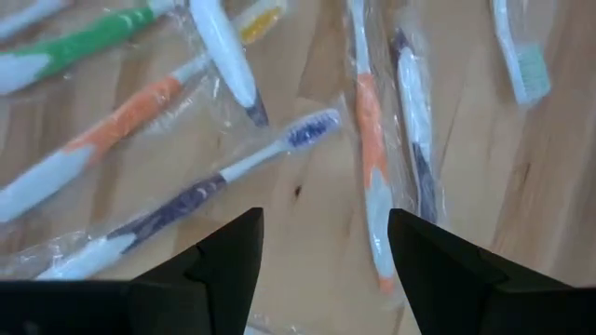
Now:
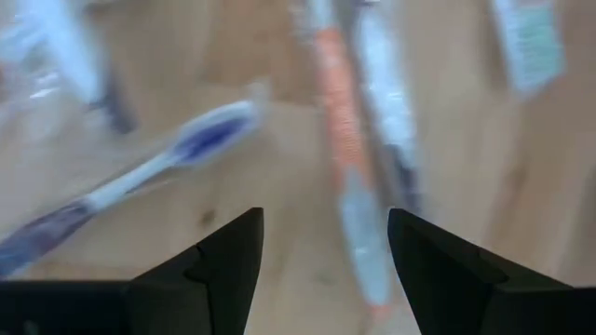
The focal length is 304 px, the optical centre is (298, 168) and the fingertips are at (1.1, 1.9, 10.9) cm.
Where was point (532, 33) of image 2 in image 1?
[528, 63]
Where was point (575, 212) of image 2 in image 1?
[573, 200]
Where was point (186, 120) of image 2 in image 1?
[294, 119]
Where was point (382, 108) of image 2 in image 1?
[410, 122]
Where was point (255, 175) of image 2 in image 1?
[334, 161]
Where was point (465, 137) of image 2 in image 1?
[479, 139]
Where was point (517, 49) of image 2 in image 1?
[519, 74]
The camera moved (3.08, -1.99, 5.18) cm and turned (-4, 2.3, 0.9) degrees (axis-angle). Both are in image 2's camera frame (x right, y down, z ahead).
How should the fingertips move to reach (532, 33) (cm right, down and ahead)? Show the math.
In image 1: (528, 63)
Lens distortion: small, but there's too little parallax to triangulate reliably
Depth by eye ≈ 11.3 cm
Right of the camera = (x - centre x) × depth / focal length = (532 - 298) × 11.3 / 304 = 8.7 cm
Down from the camera = (y - centre y) × depth / focal length = (33 - 168) × 11.3 / 304 = -5.0 cm
From the fingertips = (right, down, depth) - fingertips = (8.7, -5.0, 11.3) - (1.1, 1.9, 10.9) = (7.6, -6.9, 0.4) cm
Between the fingers? no
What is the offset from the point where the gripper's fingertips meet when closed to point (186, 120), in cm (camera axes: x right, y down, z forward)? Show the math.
In image 1: (294, 119)
Lens distortion: small
Corrected for the turn = (294, 119) rotated by (4, -2.3, -0.9) degrees = (281, 97)
Parallax in x = 281 - 186 = 95 px
Pixels from centre = 281 - 298 = -17 px
Depth = (focal length × move right - pixels from centre × move ahead) / parallax = (304 × 3.08 - (-17) × 5.18) / 95 = (936.32 - (-88.06)) / 95 = 1024.38 / 95 = 10.8 cm
Right of the camera = (x - centre x) × depth / focal length = (186 - 298) × 10.8 / 304 = -4.0 cm
Down from the camera = (y - centre y) × depth / focal length = (120 - 168) × 10.8 / 304 = -1.7 cm
From the fingertips = (right, down, depth) - fingertips = (-4.0, -1.7, 10.8) - (1.1, 1.9, 10.9) = (-5.1, -3.6, -0.1) cm
Between the fingers? no
